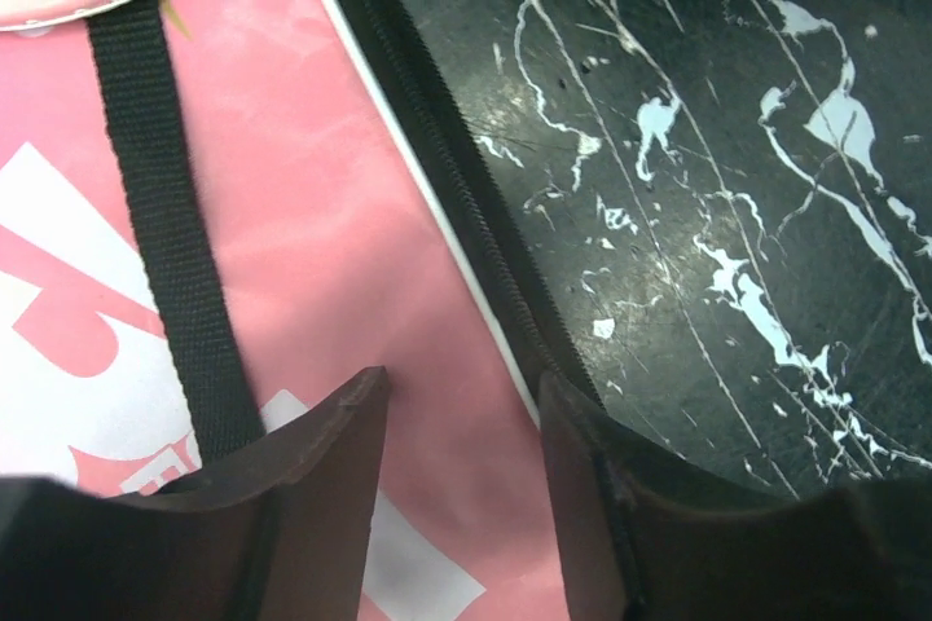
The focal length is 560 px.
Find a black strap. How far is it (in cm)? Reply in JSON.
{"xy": [145, 130], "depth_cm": 13.8}
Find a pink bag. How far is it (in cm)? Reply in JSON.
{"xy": [351, 290], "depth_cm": 14.4}
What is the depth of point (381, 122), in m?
0.14
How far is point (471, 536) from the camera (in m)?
0.15
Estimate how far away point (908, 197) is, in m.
0.15
